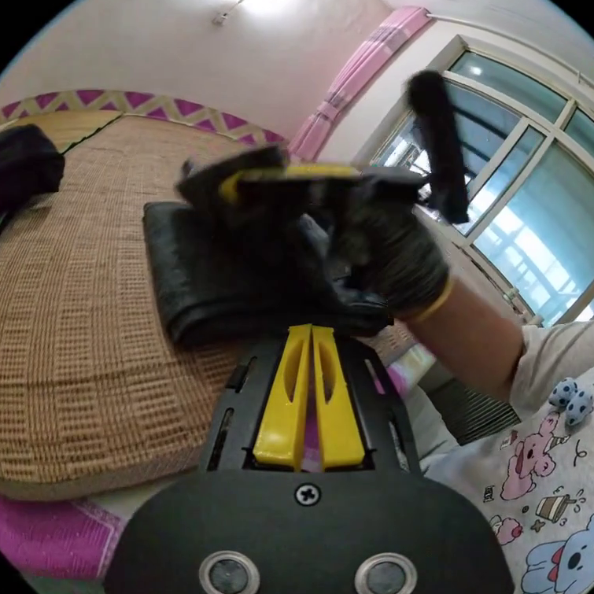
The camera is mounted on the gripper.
How far is it from point (x=164, y=308) over to point (x=337, y=498), in centimetres? Roughly is fine. Number only.
27
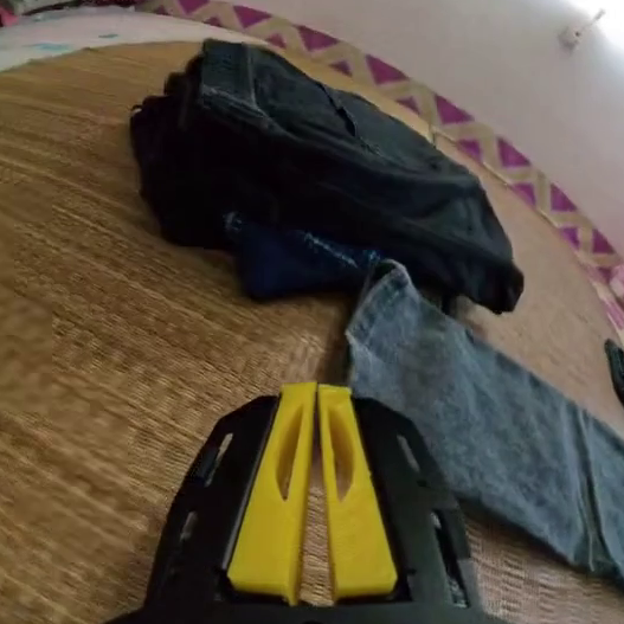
How far is it from point (x=190, y=420) over to point (x=42, y=535), in centimetres? Roughly is fine. Number only.
12
